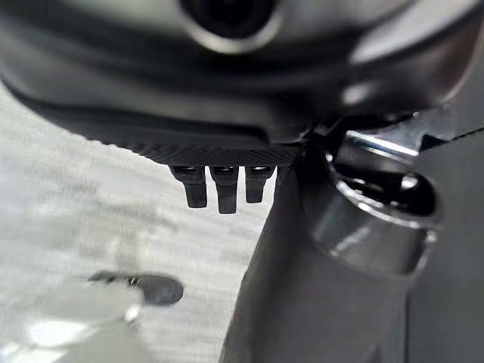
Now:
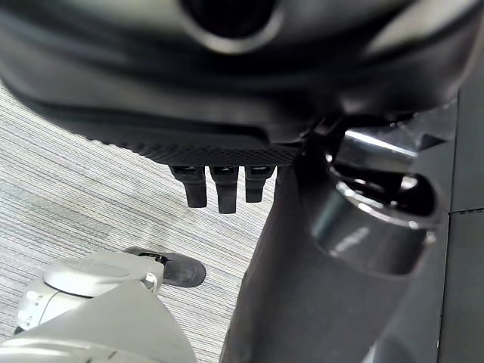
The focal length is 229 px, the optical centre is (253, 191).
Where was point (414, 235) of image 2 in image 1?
on the gripper
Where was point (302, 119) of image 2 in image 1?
on the gripper
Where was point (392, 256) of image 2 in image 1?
on the gripper
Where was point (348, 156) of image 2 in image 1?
on the gripper
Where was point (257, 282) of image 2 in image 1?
on the gripper
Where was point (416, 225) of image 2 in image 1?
on the gripper
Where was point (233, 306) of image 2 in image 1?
[231, 250]
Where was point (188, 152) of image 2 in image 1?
on the gripper
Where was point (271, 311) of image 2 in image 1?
on the gripper
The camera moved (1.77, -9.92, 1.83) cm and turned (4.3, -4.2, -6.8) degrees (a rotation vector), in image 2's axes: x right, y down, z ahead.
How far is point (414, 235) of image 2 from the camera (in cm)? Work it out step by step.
Match in image 1: it moves with the camera, so can't triangulate
Depth by eye: about 6.1 cm
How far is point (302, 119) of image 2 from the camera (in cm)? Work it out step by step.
Match in image 1: it moves with the camera, so can't triangulate
Depth by eye: about 6.1 cm
